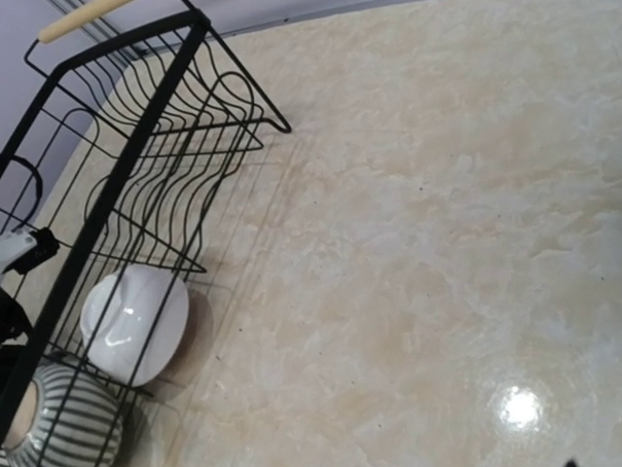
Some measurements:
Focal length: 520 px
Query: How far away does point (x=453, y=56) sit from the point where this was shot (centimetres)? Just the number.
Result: 44.8
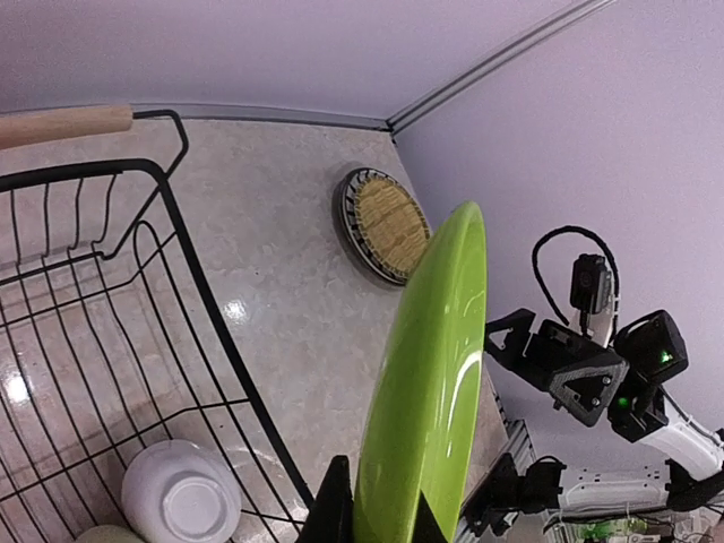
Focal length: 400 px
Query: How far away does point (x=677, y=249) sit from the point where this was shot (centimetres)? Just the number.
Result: 55.7
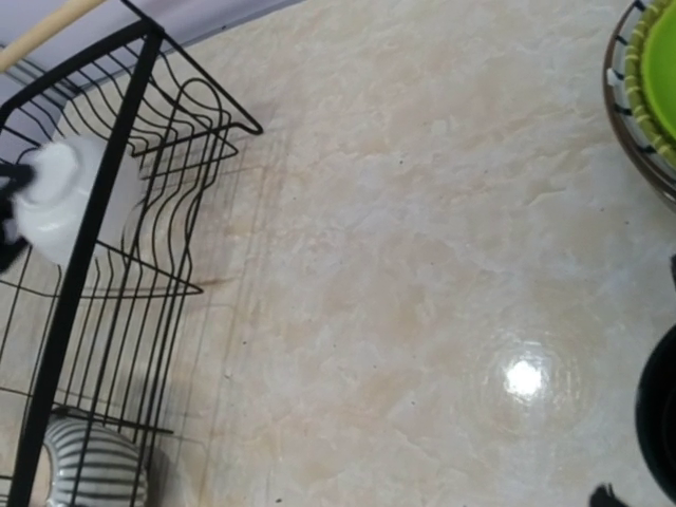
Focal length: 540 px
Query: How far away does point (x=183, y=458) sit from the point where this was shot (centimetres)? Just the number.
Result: 41.8
